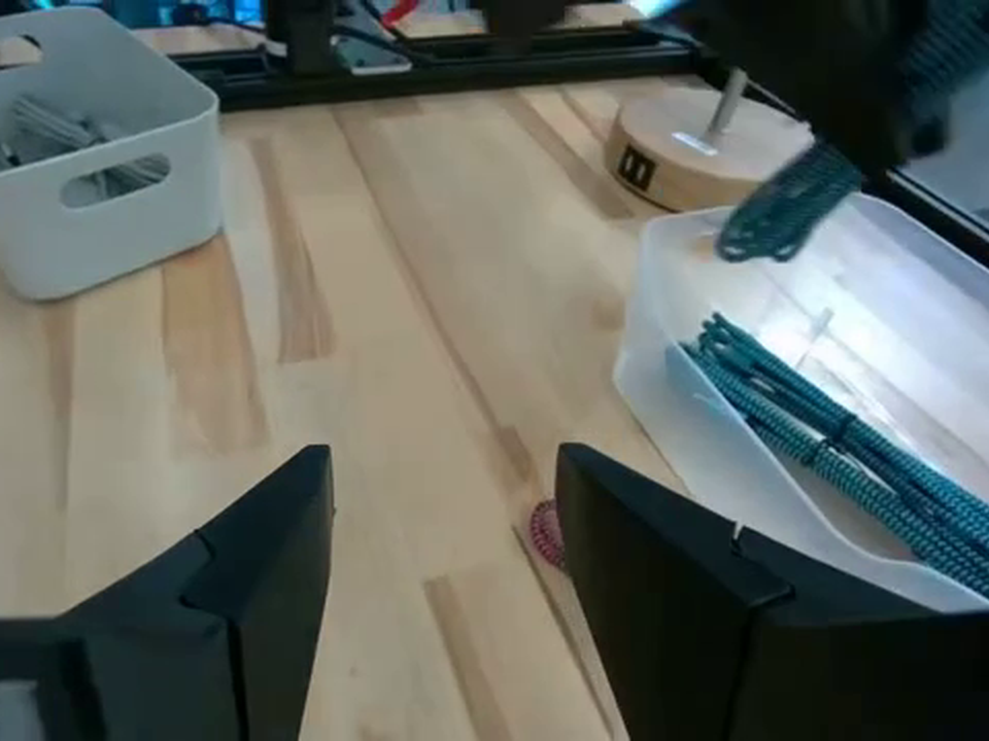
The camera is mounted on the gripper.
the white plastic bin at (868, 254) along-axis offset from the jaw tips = 13.0 in
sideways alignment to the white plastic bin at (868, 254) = 11.5 in to the right
